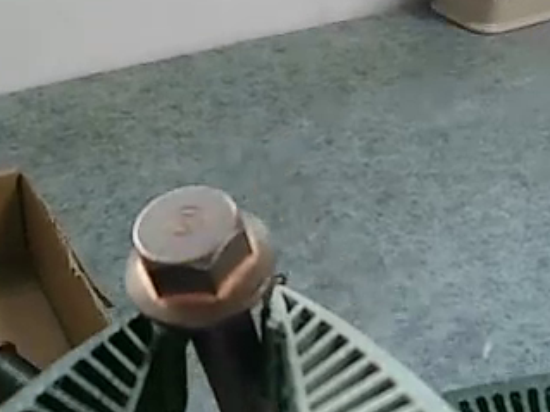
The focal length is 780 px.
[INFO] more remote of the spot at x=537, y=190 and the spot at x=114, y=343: The spot at x=537, y=190
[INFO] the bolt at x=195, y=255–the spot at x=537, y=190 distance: 15.6 inches
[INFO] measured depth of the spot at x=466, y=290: 15.1 inches
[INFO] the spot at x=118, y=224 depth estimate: 15.5 inches
